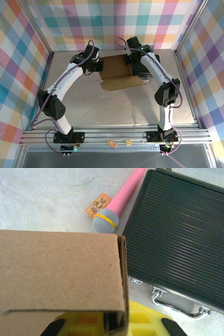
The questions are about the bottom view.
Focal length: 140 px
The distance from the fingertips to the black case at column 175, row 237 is 18.6 cm.
